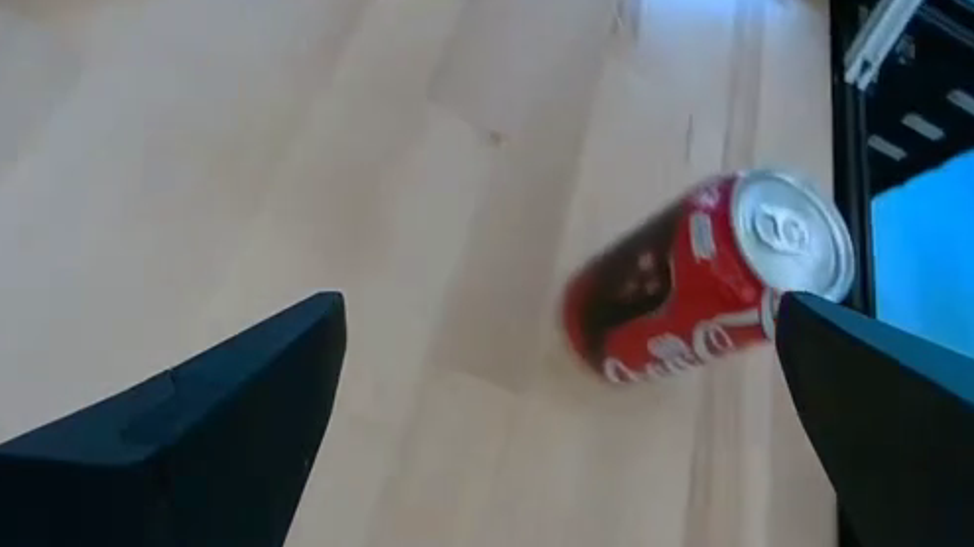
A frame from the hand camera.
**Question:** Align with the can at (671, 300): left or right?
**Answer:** right

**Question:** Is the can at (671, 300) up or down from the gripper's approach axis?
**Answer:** down

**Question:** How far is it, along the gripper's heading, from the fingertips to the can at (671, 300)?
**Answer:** 11.8 cm

